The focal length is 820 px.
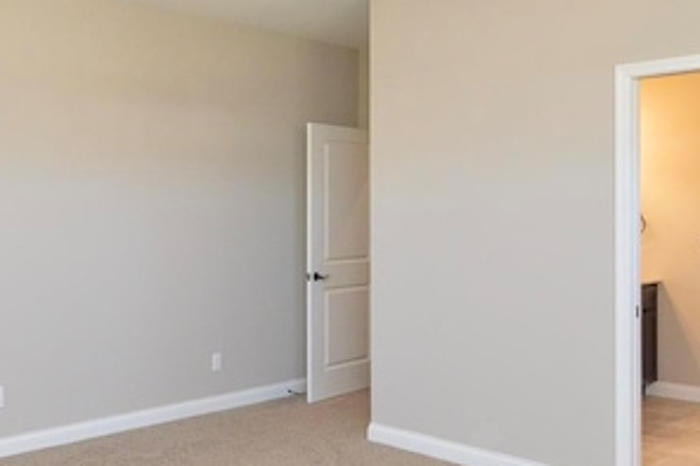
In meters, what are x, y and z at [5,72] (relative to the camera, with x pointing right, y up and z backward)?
(-1.89, 0.89, -4.28)

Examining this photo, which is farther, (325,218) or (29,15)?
(325,218)

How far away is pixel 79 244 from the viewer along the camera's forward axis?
4659 millimetres

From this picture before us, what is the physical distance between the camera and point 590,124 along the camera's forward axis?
406 cm

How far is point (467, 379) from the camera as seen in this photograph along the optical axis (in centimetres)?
451

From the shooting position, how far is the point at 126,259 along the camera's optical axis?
4.91 metres

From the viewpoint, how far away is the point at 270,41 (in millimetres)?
5760

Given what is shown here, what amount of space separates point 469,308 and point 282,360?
6.21 ft

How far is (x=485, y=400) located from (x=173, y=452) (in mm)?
1693

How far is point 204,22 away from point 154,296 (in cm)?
183

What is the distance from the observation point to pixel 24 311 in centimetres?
440

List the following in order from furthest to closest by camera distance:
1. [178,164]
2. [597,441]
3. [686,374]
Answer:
[686,374] > [178,164] > [597,441]

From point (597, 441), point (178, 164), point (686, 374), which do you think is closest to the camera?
point (597, 441)

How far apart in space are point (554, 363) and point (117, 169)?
8.77 feet

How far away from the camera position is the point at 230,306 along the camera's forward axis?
555cm

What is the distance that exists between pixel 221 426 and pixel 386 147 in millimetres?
1972

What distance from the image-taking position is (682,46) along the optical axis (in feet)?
12.4

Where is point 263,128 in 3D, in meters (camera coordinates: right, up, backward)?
(-0.62, 0.73, -5.73)

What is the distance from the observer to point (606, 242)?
4.01 metres

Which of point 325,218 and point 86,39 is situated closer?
point 86,39

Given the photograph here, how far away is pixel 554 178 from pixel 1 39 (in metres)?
2.99

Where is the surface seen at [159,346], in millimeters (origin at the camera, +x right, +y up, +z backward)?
(-1209, -716, -5099)

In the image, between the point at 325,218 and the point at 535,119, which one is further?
the point at 325,218
